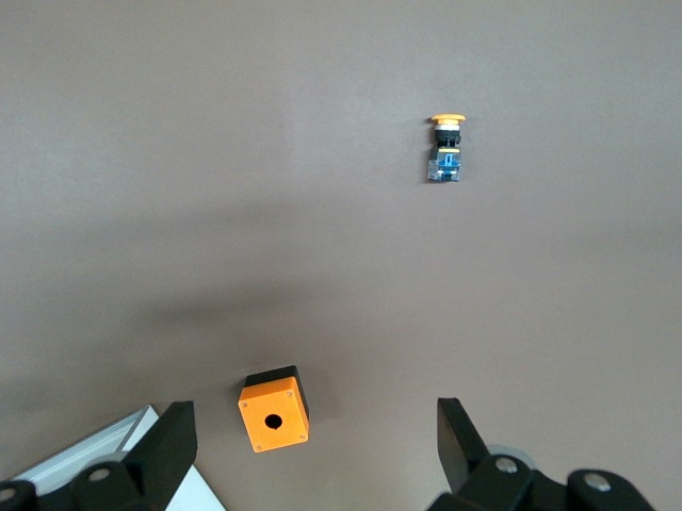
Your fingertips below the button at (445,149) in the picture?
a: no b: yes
b
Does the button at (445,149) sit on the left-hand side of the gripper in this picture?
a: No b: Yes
a
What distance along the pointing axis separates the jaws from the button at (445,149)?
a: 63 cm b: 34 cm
b
